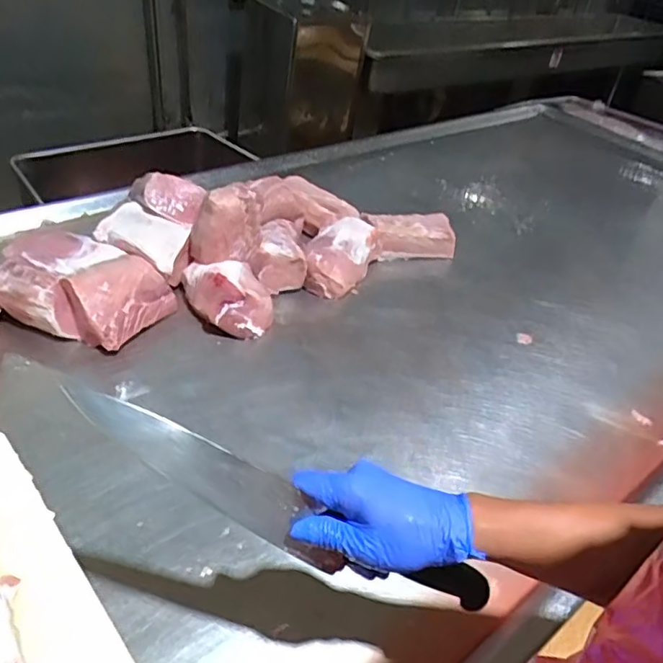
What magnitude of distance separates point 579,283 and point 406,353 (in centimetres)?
54.2

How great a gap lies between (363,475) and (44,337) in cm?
68.4

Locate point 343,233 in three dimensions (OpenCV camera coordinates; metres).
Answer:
(0.023, -0.194, 1.122)

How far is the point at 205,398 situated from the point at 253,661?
0.373 meters

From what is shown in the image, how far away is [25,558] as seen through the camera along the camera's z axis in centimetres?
44.4

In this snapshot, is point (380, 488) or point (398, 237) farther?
point (398, 237)

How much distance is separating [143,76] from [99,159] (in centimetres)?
88.0

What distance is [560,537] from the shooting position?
1.326 feet

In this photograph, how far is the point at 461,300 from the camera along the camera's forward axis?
1.111m

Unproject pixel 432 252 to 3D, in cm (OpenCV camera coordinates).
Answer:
(21.4, -16.7, 120.3)

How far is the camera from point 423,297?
3.597 ft

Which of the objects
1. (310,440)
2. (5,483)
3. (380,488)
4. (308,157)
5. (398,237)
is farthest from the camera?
(308,157)

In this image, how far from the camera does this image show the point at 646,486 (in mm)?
785

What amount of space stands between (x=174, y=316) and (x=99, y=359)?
149 millimetres

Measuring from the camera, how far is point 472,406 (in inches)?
34.78

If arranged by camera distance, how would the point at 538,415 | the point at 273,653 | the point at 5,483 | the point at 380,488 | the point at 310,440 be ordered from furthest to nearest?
1. the point at 538,415
2. the point at 310,440
3. the point at 273,653
4. the point at 5,483
5. the point at 380,488

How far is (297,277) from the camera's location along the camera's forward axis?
1.043 metres

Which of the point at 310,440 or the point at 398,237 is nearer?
the point at 310,440

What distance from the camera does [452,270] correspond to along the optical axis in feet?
3.974

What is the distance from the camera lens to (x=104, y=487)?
695 mm

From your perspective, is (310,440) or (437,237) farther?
(437,237)

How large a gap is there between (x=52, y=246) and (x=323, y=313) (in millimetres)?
496

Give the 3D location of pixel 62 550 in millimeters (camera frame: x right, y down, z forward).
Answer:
(-215, 175, 454)
